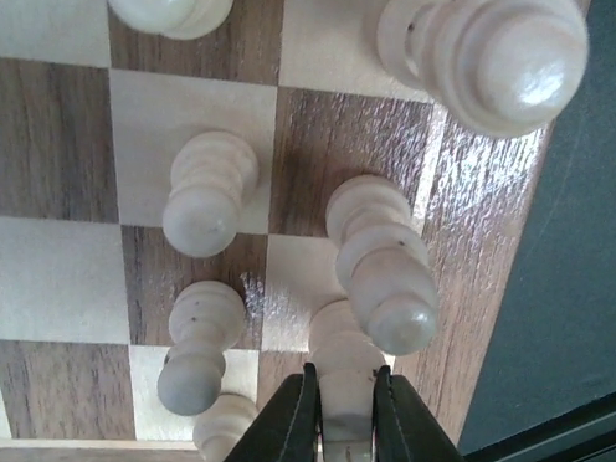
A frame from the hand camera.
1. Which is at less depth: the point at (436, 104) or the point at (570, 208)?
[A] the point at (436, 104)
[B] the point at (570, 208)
[A]
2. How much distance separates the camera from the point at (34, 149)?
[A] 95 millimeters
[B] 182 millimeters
[A]
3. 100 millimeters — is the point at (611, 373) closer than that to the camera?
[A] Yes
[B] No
[B]
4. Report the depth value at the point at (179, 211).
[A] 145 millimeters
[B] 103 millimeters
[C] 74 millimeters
[C]
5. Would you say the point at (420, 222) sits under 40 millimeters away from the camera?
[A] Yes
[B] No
[B]
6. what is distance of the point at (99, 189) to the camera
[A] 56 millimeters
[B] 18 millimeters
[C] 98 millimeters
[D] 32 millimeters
[C]
